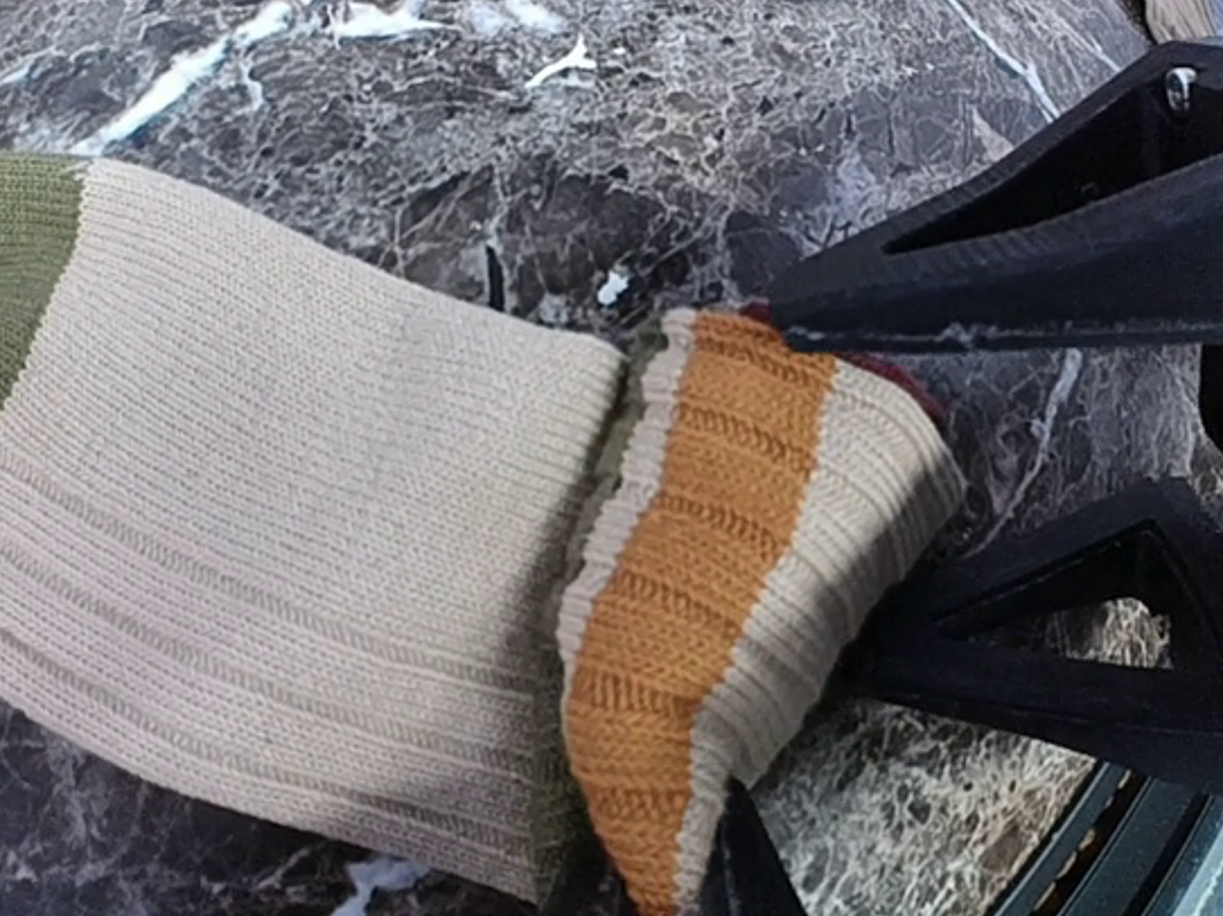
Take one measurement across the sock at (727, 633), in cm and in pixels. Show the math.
Actual size ≈ 3.5 cm
Opposite edges: (584, 547), (820, 689)
Size in pixels = sqrt((820 - 584)^2 + (689 - 547)^2) = 275 px
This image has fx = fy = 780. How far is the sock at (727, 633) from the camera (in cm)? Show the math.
Depth = focal length * actual size / size in pixels = 780 * 3.5 / 275 = 9.9 cm
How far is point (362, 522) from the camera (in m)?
0.099
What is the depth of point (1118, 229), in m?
0.062
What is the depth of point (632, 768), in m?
0.074
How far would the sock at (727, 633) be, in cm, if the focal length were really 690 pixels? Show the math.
Depth = focal length * actual size / size in pixels = 690 * 3.5 / 275 = 8.8 cm
